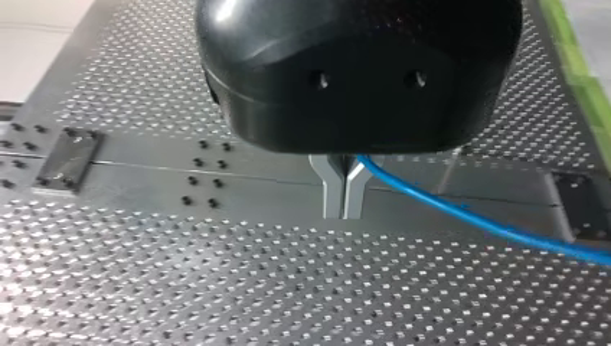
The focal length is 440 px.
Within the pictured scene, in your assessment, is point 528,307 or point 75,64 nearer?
point 528,307

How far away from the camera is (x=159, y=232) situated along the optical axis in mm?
484

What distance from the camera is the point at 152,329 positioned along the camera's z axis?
0.420m

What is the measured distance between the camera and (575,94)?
2.188 ft

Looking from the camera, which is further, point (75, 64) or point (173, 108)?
point (75, 64)

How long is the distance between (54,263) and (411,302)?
37.2 centimetres

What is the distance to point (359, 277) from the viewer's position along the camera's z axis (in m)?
0.462

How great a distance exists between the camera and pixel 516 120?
0.624 m

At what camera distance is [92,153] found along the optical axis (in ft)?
1.793

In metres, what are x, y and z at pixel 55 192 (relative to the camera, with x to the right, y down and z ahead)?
(-0.294, 0.007, 0.508)

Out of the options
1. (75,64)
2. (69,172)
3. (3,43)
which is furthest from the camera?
(3,43)

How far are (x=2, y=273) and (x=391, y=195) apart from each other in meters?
0.428

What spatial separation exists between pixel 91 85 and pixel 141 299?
34.7cm

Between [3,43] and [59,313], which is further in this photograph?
[3,43]

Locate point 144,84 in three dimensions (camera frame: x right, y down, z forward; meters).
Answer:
(-0.239, -0.148, 0.633)

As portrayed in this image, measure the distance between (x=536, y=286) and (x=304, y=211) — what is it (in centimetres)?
26.3

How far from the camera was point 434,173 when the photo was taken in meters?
0.556

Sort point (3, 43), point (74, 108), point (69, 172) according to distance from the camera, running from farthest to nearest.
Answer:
point (3, 43) > point (74, 108) > point (69, 172)

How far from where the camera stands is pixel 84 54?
0.667m

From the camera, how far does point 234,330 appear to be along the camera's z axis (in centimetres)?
42.2

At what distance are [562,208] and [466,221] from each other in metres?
0.122

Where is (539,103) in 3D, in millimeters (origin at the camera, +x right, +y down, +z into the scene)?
(339, -124, 650)

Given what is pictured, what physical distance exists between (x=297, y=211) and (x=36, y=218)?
0.949 ft
